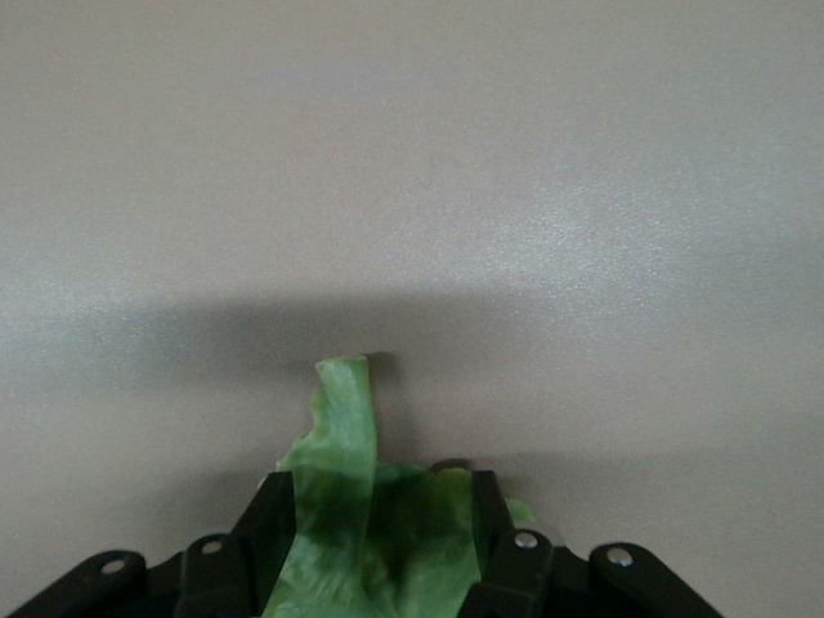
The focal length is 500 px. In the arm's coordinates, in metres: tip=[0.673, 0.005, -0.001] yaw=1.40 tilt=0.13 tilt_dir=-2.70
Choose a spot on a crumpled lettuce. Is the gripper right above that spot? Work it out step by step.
Crumpled lettuce: at (341, 426)
Where the gripper would land: (382, 492)
Gap right in the image ≈ -0.011 m
Gap up in the image ≈ 0.024 m
Image right, in the arm's axes = (cos(yaw), sin(yaw)) = (cos(1.40), sin(1.40)) = (0.170, 0.985)
Image up, in the arm's axes = (-sin(yaw), cos(yaw)) = (-0.985, 0.170)
Move = gap right · image right + gap up · image up = -0.011 · (0.170, 0.985) + 0.024 · (-0.985, 0.170) = (-0.026, -0.007) m
Goal = tip + move = (0.673, 0.005) + (-0.026, -0.007) = (0.647, -0.002) m
Length of the move = √((-0.026)² + (-0.007)²) = 0.027 m
Lined up (within 0.02 m)? 0.027 ≥ 0.02, so no
